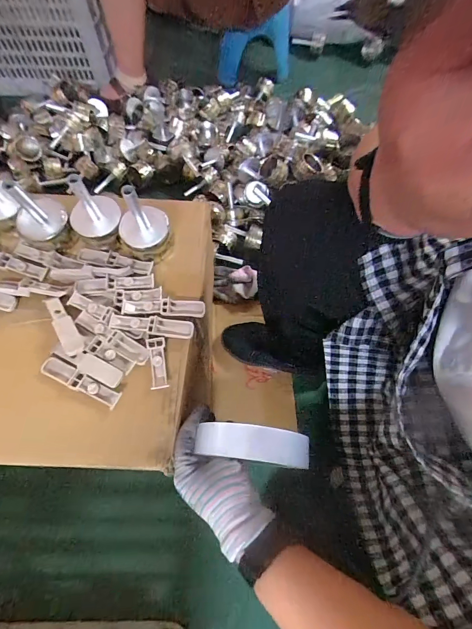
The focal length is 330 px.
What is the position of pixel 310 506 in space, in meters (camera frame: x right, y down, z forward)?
(0.088, 0.229, 0.393)

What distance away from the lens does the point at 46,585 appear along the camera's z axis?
0.58 metres

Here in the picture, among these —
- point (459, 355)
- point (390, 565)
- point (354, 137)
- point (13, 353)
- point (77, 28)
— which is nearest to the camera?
point (459, 355)

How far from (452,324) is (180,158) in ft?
2.67

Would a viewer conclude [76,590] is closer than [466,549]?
No

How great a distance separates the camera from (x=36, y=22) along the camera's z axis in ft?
3.01

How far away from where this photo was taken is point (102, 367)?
37.4 centimetres

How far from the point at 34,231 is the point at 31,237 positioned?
10 millimetres

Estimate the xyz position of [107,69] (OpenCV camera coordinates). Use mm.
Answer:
(-402, -769, 1037)

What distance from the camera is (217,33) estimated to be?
1.00 m

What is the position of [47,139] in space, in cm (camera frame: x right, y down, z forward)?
(-53.6, -49.6, 93.6)

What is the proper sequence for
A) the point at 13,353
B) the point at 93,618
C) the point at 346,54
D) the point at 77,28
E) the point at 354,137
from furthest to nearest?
the point at 346,54 > the point at 77,28 > the point at 354,137 > the point at 93,618 > the point at 13,353

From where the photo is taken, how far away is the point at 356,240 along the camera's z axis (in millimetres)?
657

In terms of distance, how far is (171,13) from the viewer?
90.5 cm

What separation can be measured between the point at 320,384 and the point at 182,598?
0.47 m

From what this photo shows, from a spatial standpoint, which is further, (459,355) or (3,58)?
(3,58)

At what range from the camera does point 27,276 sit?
1.401 ft

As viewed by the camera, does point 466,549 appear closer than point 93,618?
Yes

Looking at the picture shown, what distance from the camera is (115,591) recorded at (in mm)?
590

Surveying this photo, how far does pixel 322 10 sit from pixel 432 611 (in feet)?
5.12

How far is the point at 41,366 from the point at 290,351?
1.549 feet

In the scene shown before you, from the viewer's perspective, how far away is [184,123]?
3.051 feet

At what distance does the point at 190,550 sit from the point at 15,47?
139.6 cm
